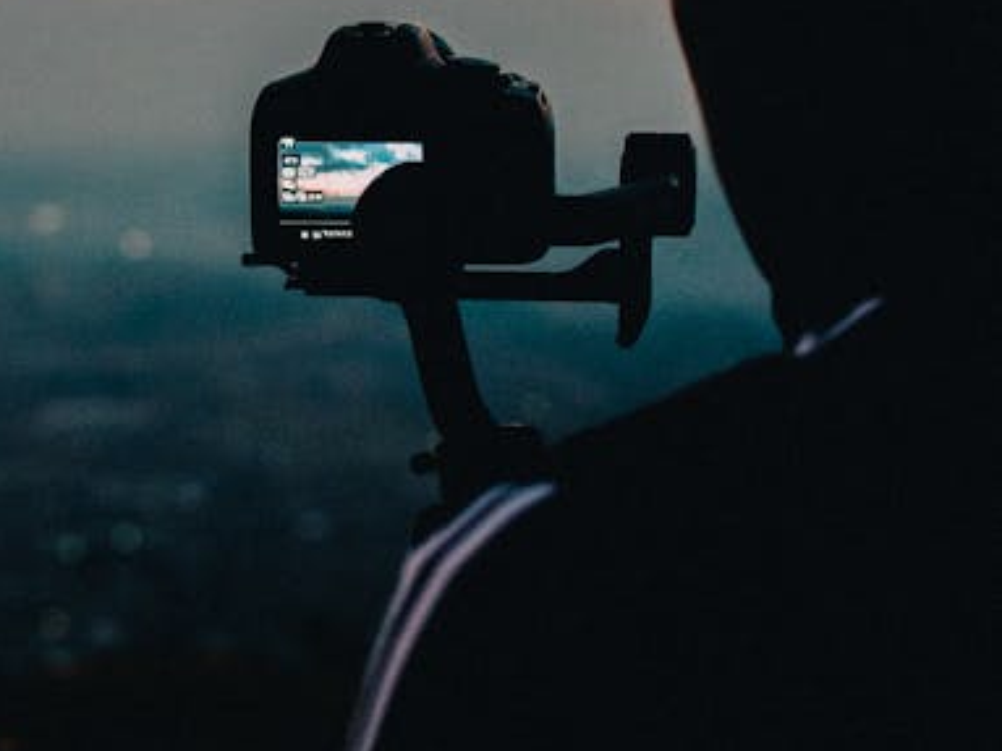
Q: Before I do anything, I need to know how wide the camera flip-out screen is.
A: 0.07m
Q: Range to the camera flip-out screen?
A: 1.72m
